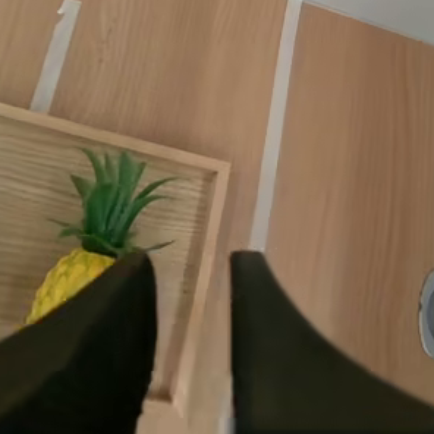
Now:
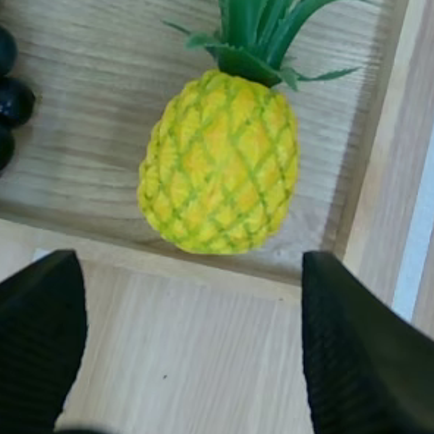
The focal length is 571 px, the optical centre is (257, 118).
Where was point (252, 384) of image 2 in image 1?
out of view
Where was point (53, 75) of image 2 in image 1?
out of view
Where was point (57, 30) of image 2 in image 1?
out of view
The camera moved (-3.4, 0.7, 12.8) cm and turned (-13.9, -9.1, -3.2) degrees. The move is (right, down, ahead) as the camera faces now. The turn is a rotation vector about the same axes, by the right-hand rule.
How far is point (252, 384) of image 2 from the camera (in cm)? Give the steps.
Same point in image 1: out of view, so can't triangulate
Depth ≈ 26.0 cm
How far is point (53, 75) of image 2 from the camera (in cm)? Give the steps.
Same point in image 1: out of view, so can't triangulate
Depth ≈ 23.7 cm
